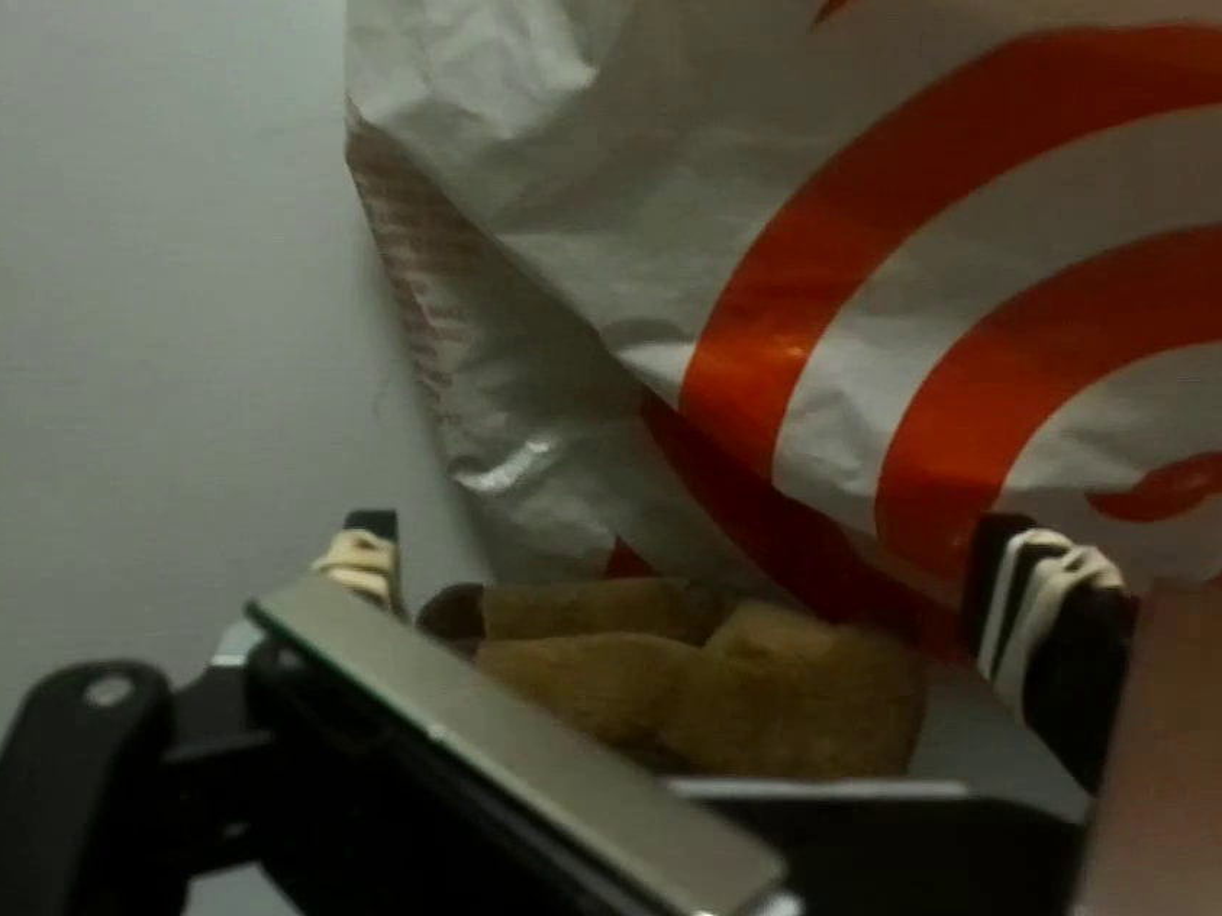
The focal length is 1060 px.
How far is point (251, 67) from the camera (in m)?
0.254
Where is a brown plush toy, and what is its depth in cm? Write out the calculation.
Location: (703, 679)
Opposite edges: (422, 608), (915, 741)
Size in pixels = sqrt((915 - 422)^2 + (741 - 608)^2) = 511 px
Physical size: about 12.1 cm
Depth = focal length * physical size / size in pixels = 1060 * 12.1 / 511 = 25.1 cm
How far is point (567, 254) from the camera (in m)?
0.215
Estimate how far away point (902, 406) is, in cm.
21.4
